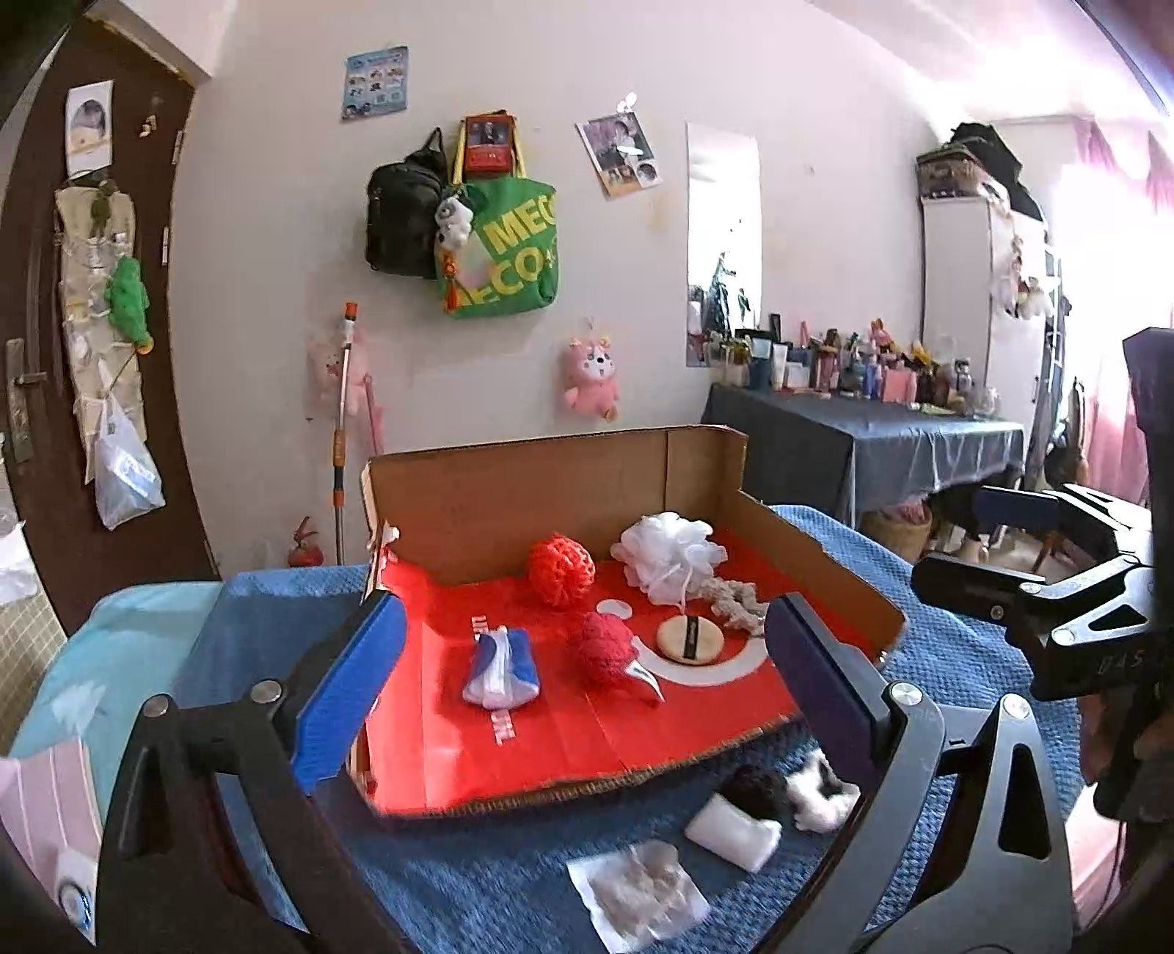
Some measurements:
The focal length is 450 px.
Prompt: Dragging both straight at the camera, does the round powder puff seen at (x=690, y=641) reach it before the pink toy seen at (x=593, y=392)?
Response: yes

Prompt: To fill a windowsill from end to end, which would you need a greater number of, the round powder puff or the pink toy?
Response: the round powder puff

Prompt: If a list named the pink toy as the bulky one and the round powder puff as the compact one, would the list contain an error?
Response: no

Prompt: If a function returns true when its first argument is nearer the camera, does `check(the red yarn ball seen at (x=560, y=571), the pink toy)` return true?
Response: yes

